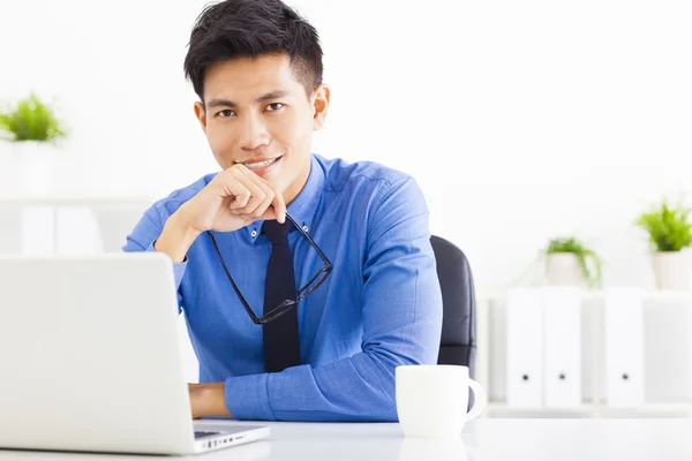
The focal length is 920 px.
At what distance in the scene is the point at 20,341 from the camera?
35.8 inches

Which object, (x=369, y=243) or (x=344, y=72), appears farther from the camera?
(x=344, y=72)

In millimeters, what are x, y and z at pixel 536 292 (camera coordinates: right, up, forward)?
(638, -206, 3064)

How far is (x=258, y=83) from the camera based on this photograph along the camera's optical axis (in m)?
1.70

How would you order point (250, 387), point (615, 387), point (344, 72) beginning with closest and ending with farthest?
point (250, 387), point (615, 387), point (344, 72)

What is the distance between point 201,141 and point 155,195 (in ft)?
0.99

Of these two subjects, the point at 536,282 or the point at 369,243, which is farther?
the point at 536,282

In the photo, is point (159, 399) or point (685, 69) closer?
point (159, 399)

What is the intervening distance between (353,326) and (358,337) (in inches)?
1.2

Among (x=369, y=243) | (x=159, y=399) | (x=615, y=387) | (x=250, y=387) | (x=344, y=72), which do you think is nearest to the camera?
(x=159, y=399)

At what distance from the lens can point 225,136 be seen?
1725 millimetres

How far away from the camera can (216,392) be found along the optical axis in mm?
1419

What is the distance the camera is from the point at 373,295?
5.24ft

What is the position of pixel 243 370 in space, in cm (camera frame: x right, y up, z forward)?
(-19, -26, 172)

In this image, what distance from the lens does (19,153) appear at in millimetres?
3229

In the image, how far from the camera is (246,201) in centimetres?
153

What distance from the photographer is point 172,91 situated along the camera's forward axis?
363cm

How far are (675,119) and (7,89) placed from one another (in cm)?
260

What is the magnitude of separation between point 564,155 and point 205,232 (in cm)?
205

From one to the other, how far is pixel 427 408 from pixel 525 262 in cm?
247

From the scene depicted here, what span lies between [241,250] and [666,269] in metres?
1.93

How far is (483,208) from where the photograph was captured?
11.5 feet

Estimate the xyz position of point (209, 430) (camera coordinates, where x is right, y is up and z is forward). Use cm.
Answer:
(-16, -23, 106)
